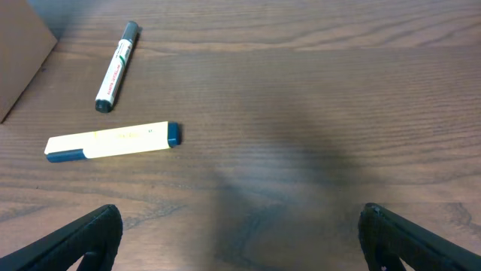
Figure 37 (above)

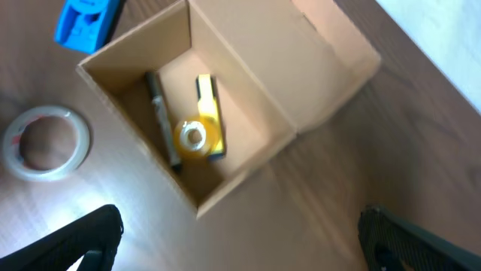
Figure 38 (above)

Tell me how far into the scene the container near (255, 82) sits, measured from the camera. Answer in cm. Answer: 26.4 centimetres
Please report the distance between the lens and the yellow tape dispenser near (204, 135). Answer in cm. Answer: 30.7 centimetres
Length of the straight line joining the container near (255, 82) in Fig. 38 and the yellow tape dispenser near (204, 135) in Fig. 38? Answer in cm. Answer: 9.4 centimetres
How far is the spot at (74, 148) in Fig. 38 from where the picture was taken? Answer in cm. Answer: 31.7 centimetres
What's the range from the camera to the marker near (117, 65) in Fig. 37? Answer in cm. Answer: 26.8 centimetres
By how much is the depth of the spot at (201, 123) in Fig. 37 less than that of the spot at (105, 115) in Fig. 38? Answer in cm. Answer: 9.4 centimetres
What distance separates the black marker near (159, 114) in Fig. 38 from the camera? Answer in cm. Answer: 32.7 centimetres
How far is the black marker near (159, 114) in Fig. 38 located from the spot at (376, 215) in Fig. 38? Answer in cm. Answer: 29.2 centimetres
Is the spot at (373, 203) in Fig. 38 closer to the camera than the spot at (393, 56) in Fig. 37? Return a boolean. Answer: false
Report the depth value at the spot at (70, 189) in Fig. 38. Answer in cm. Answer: 30.9 centimetres
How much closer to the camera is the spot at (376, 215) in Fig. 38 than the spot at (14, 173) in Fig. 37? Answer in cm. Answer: 13.2 centimetres
